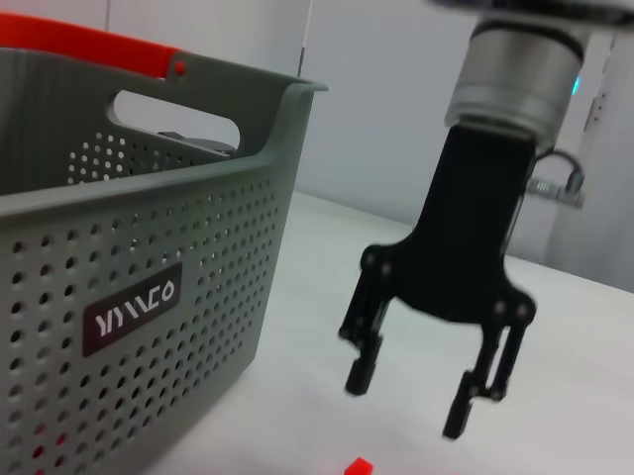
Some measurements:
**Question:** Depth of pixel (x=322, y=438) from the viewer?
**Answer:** about 35.5 centimeters

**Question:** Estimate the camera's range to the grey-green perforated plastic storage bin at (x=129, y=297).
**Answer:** about 23.8 centimeters

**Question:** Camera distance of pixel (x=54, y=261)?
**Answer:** about 19.7 centimeters

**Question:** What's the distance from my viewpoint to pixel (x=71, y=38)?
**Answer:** about 44.3 centimeters

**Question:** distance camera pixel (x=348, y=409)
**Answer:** about 39.0 centimeters

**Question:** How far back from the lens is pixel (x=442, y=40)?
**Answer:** about 80.8 centimeters

